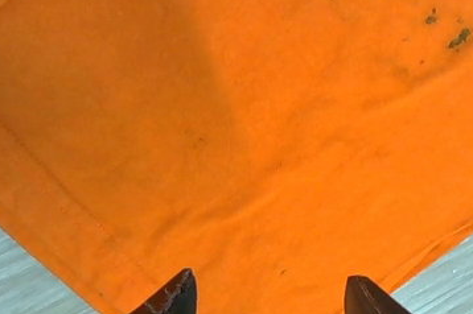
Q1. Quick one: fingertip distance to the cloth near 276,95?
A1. 10.3 cm

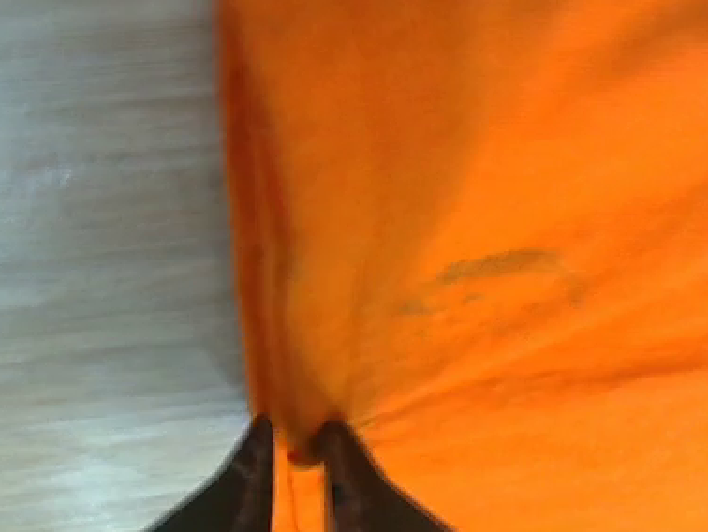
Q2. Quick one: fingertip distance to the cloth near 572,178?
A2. 7.0 cm

